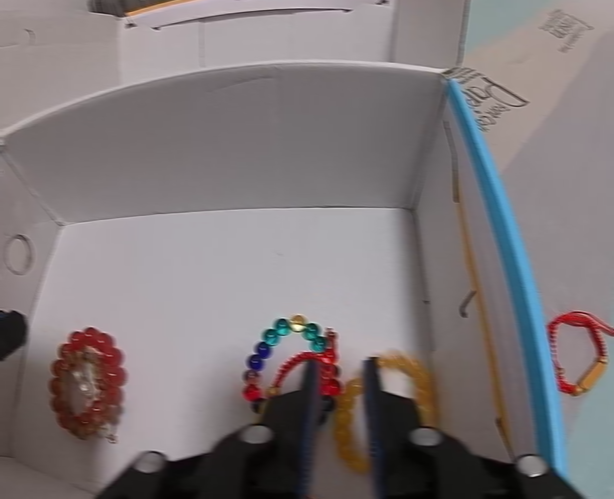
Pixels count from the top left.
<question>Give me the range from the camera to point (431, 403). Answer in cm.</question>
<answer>17.9</answer>
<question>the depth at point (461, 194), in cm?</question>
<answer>15.1</answer>
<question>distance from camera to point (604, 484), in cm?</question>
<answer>12.8</answer>
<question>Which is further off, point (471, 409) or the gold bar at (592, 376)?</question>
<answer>gold bar at (592, 376)</answer>
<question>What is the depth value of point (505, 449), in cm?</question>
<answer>9.3</answer>
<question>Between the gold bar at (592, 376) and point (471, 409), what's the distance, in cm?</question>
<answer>12.9</answer>
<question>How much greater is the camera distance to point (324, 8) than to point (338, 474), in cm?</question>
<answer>16.7</answer>
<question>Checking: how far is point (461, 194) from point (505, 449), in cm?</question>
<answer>11.4</answer>
